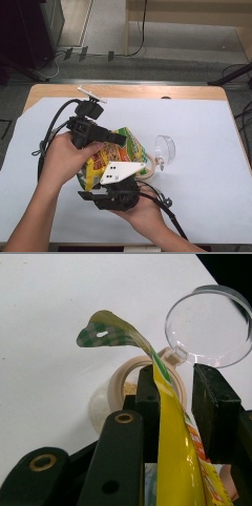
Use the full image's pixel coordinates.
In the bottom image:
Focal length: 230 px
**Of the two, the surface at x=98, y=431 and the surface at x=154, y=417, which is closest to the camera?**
Pretty sure it's the surface at x=154, y=417.

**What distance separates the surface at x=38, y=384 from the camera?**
10.7 inches or so.

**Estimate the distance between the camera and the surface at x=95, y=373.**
Roughly 11.8 inches.

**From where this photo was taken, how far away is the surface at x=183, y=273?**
16.7 inches from the camera.

